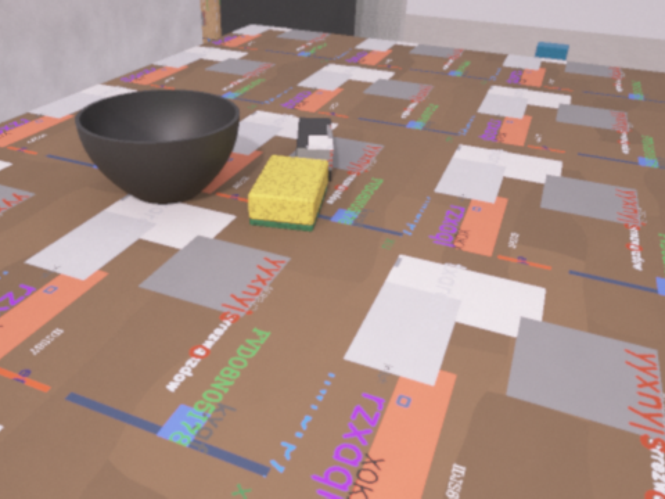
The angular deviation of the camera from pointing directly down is 58°.
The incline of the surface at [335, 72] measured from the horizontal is 0°.
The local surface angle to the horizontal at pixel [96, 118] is 81°.
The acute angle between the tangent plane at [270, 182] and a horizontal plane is 0°.
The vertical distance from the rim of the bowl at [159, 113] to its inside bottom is 73 millimetres.
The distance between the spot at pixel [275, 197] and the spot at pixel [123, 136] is 185 millimetres.
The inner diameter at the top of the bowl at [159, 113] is 135 millimetres.
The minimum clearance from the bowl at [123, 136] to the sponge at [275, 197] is 32 millimetres.
